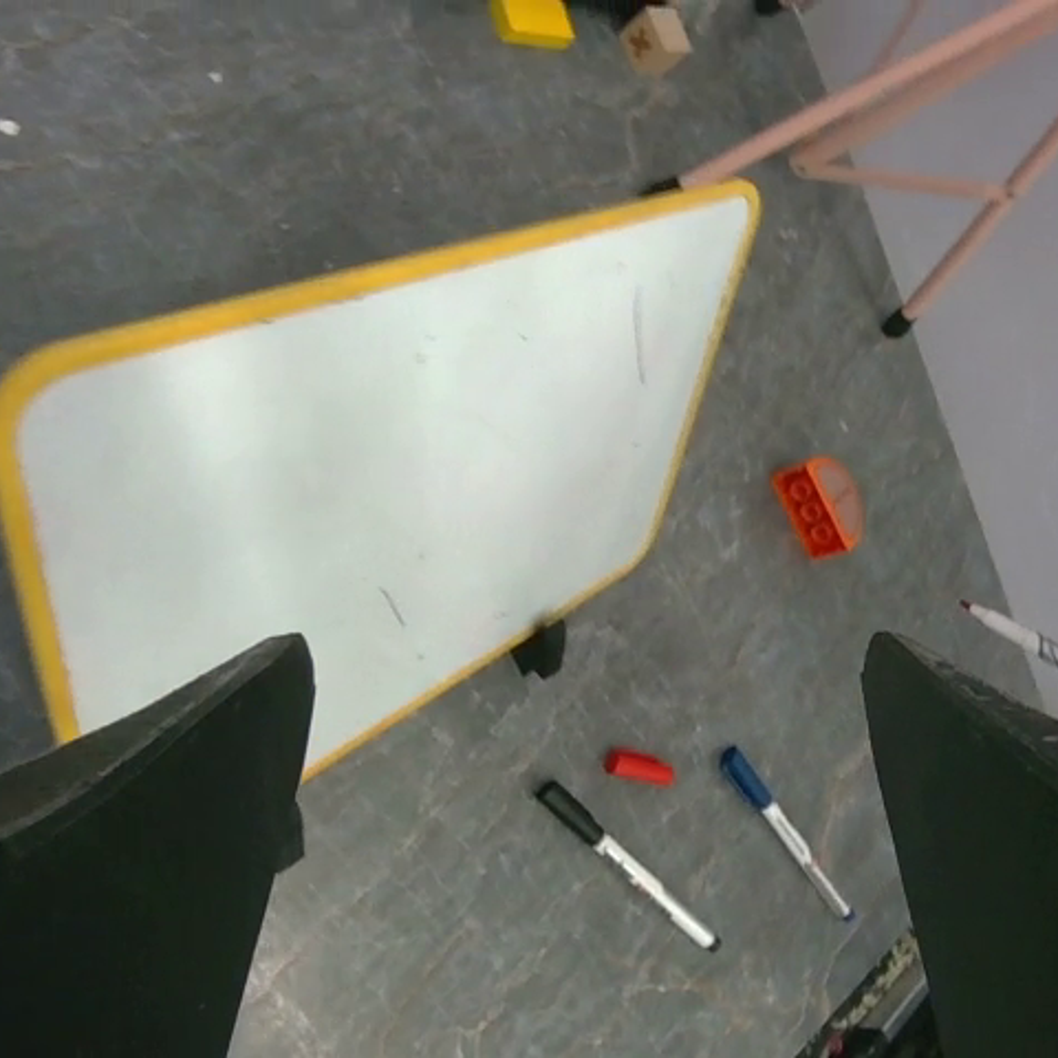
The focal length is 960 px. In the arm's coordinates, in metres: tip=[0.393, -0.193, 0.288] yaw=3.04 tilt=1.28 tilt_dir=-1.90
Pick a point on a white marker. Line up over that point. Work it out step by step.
White marker: pixel (554, 794)
Spot straight below the gripper: (148, 771)
Offset right in the image ≈ 0.185 m
Offset up in the image ≈ -0.002 m
Image right, in the arm's axes = (cos(yaw), sin(yaw)) = (cos(3.04), sin(3.04)) = (-0.995, 0.101)
Image up, in the arm's axes = (-sin(yaw), cos(yaw)) = (-0.101, -0.995)
Move = offset right * image right + offset up * image up = 0.185 * (-0.995, 0.101) + (-0.002) * (-0.101, -0.995) = (-0.184, 0.021) m
Target = tip + move = (0.393, -0.193) + (-0.184, 0.021) = (0.209, -0.172) m
Distance to move = sqrt((-0.184)^2 + 0.021^2) = 0.185 m
Lined up already (within 0.02 m)? 0.185 >= 0.02, so no
